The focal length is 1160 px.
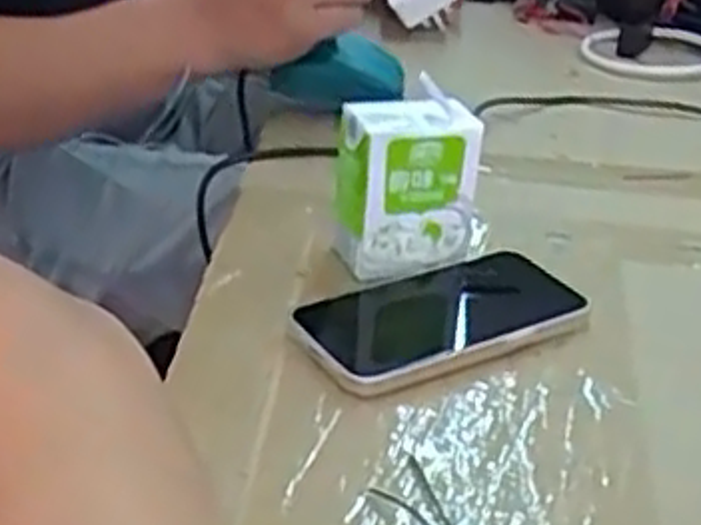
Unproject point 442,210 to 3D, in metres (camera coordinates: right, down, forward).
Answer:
(0.048, -0.027, 0.605)

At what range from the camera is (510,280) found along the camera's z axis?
2.005 ft

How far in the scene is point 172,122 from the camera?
1.209 metres

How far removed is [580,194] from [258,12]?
0.759 feet

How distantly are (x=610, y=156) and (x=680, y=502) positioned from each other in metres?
0.367

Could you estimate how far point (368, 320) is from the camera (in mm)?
620

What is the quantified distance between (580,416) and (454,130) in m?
0.161

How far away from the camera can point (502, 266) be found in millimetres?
610

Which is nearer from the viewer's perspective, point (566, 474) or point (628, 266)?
point (566, 474)

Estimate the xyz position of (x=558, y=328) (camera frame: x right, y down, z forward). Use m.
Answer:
(0.103, 0.033, 0.568)

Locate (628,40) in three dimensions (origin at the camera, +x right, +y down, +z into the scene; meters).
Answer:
(0.235, -0.187, 0.981)

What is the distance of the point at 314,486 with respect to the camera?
0.465 meters

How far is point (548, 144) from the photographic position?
792mm

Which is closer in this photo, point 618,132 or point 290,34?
point 290,34

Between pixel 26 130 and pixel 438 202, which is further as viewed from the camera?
pixel 26 130

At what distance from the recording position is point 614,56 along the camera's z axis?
37.42 inches

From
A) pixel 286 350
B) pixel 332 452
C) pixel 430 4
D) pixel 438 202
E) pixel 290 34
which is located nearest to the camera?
pixel 332 452

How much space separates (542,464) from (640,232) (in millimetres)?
235

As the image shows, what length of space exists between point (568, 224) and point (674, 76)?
0.290 m

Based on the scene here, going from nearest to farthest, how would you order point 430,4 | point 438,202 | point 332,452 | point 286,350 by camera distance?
point 332,452 < point 286,350 < point 438,202 < point 430,4

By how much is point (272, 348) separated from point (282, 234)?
0.399 ft

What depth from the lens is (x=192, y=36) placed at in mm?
759

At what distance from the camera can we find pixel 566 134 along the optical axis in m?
0.816
